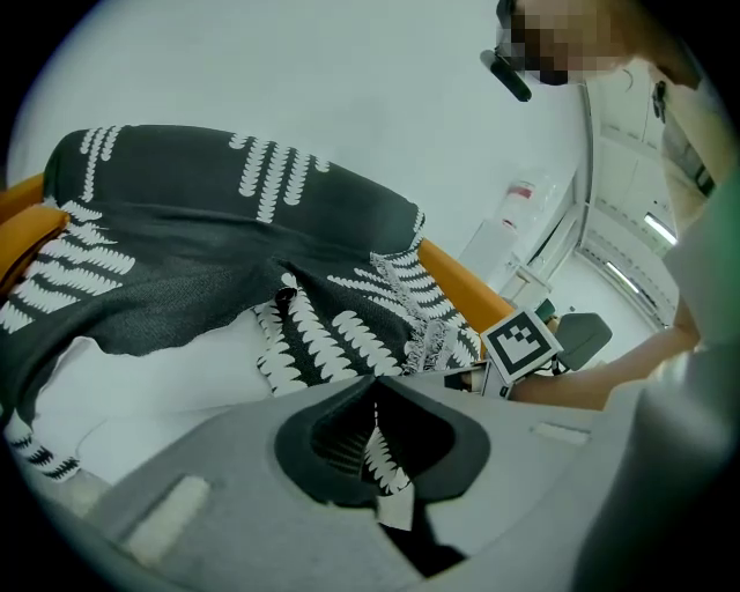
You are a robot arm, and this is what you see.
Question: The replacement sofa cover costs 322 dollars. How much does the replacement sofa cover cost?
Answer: 322 dollars

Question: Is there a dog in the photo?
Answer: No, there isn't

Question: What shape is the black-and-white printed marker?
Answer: The marker is square.

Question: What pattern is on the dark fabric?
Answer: White jagged, leaf-like stripes

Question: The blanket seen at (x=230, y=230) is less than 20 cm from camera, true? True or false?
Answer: False

